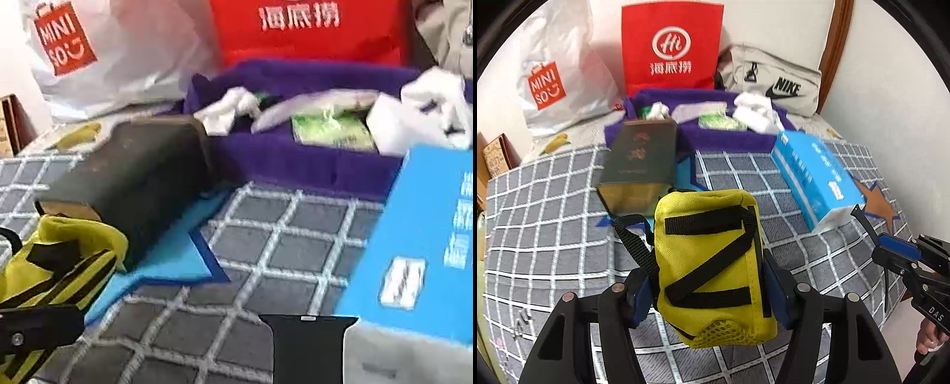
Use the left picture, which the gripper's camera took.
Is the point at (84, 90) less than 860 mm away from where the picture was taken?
Yes.
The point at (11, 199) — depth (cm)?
46.6
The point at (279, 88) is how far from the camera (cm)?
53.4
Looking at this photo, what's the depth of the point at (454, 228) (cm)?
19.4
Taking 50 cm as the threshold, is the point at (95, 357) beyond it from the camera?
No.
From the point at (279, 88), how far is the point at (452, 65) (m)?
0.198
